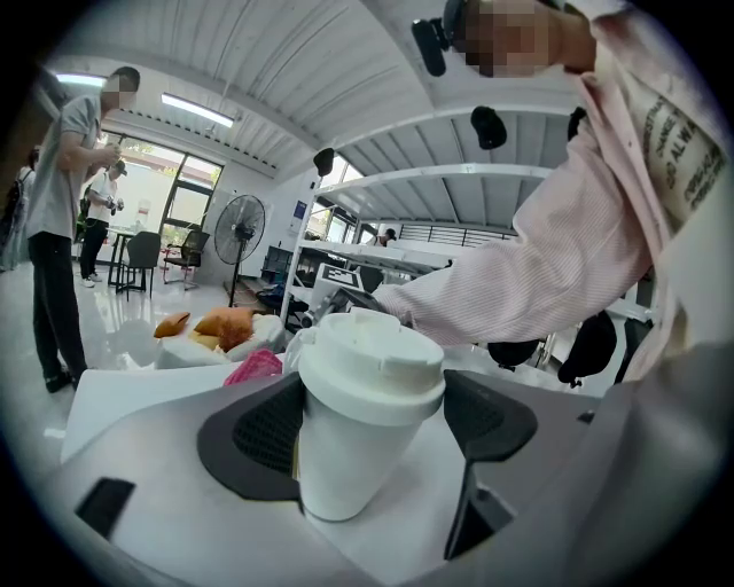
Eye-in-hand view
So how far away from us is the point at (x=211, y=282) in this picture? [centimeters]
275.7
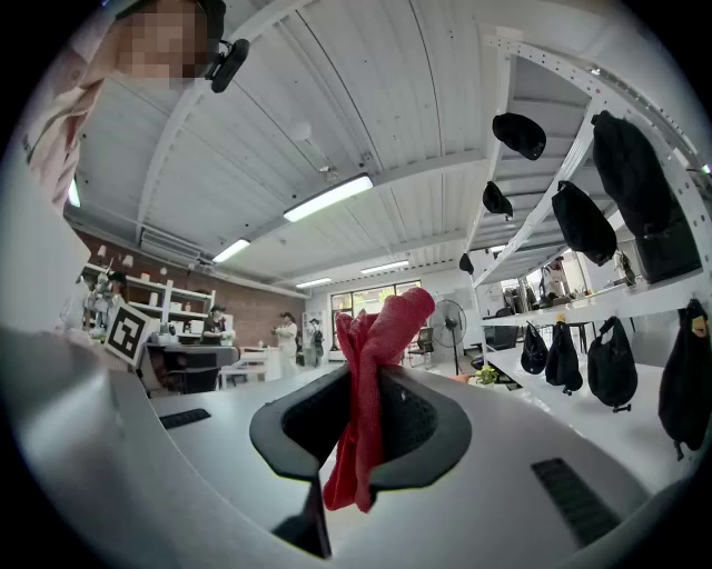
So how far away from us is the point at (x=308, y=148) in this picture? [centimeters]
148.6
